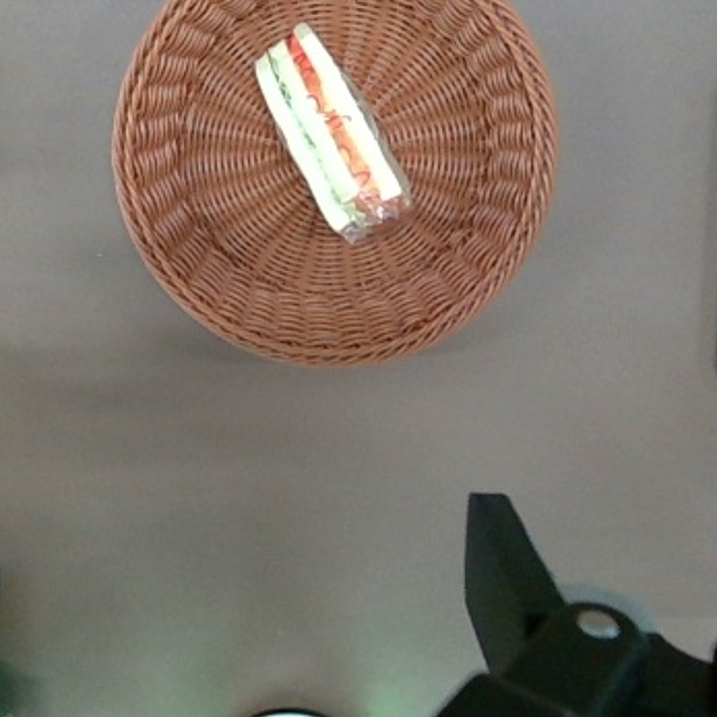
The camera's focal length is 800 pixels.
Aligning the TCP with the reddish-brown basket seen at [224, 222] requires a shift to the left.
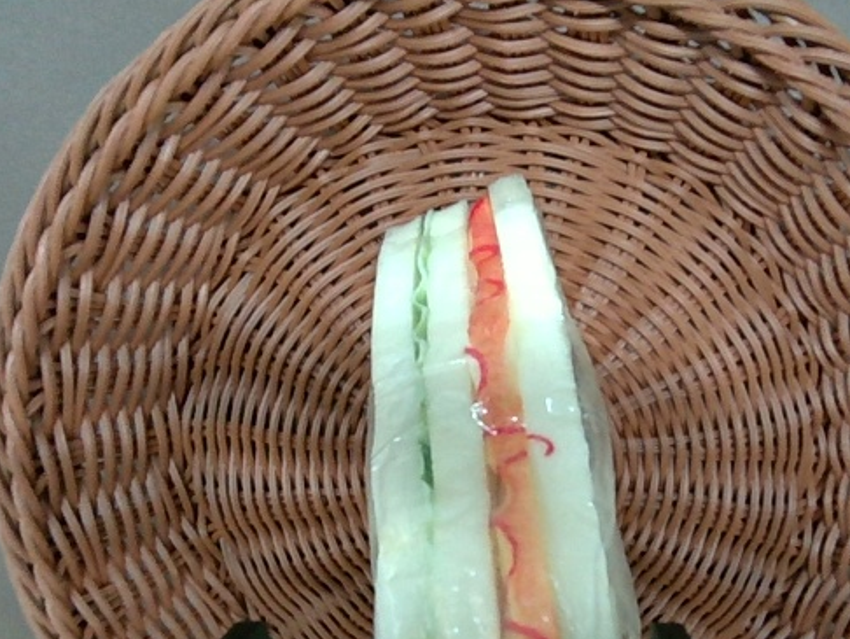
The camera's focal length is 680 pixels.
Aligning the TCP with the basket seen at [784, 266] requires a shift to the right.
